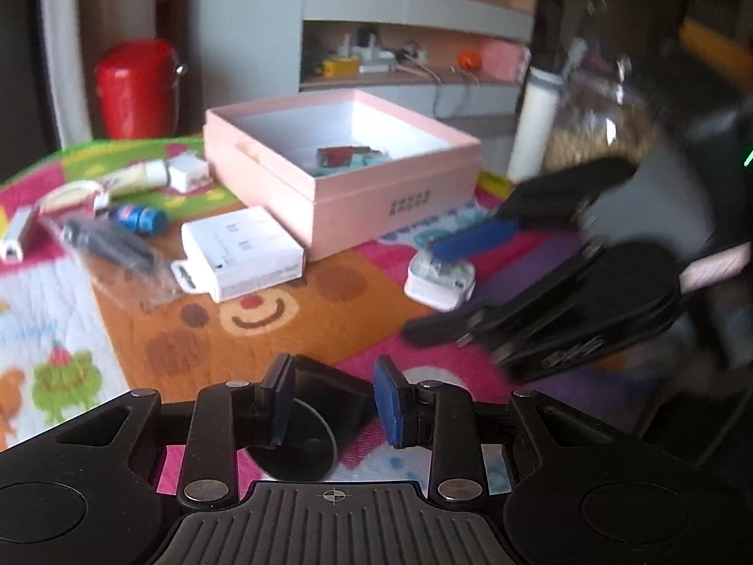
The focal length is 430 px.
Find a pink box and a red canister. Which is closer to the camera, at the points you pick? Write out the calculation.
Pink box: pixel (259, 147), depth ≈ 32.8 cm
Red canister: pixel (137, 74), depth ≈ 102.8 cm
Compare the depths: 32.8 < 102.8
Closer: pink box
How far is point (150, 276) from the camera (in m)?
0.276
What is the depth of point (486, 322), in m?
0.173
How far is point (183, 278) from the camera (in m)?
0.289
